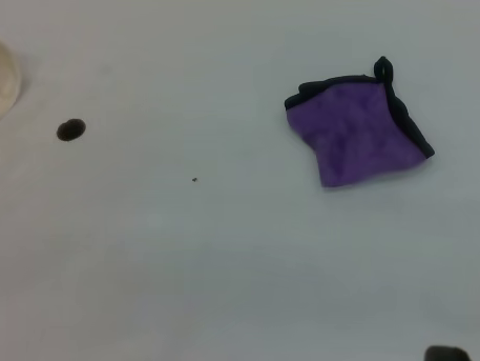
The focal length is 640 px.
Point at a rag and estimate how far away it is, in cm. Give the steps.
Location: (357, 133)
Edges: (311, 148), (402, 103)
Apparent size = sqrt((402 - 311)^2 + (148 - 103)^2) = 102 px
True size: about 9.8 cm
Depth = focal length * true size / apparent size = 640 * 9.8 / 102 = 61.5 cm
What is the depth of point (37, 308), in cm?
53.2
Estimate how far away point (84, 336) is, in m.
0.516
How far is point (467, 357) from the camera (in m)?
0.482
